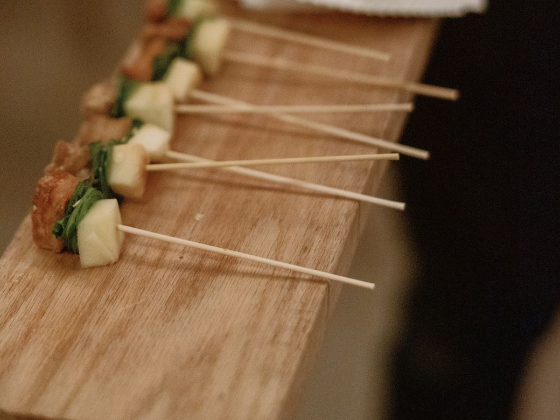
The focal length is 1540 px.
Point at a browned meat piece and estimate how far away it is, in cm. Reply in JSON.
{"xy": [51, 206], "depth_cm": 66.9}
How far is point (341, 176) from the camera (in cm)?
68.6
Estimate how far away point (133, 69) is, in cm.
76.1
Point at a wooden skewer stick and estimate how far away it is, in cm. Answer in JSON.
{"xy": [243, 256], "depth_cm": 64.8}
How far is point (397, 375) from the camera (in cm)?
111.5
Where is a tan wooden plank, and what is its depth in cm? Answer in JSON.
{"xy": [174, 302], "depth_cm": 63.9}
